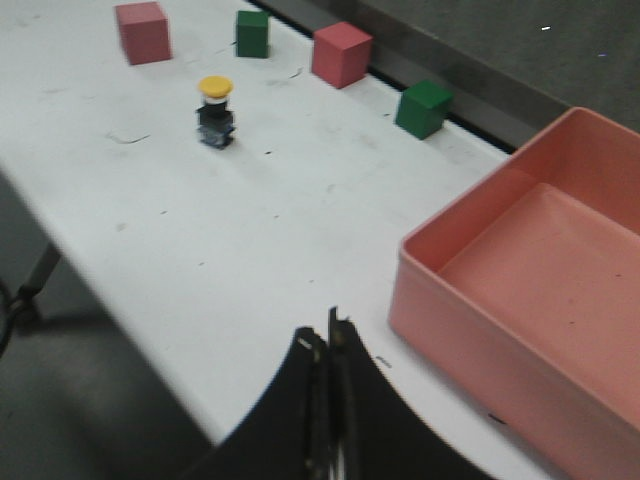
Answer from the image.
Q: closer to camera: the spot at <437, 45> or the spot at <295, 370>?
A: the spot at <295, 370>
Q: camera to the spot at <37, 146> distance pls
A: roughly 22.2 inches
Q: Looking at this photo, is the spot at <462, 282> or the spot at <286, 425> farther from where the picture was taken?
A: the spot at <462, 282>
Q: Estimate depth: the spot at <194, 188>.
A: roughly 21.3 inches
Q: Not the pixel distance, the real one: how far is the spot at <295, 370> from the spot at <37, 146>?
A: roughly 22.9 inches
